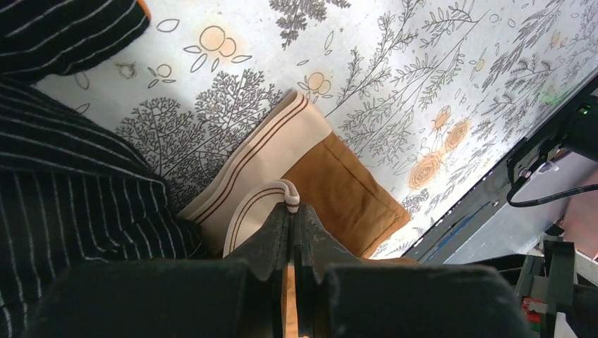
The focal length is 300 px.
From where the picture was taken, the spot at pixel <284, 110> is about 165 millimetres away.
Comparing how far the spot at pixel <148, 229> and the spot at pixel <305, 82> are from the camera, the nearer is the spot at pixel <148, 229>.
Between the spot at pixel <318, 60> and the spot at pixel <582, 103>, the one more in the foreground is the spot at pixel <318, 60>.
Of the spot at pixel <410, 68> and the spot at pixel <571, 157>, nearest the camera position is the spot at pixel <410, 68>.
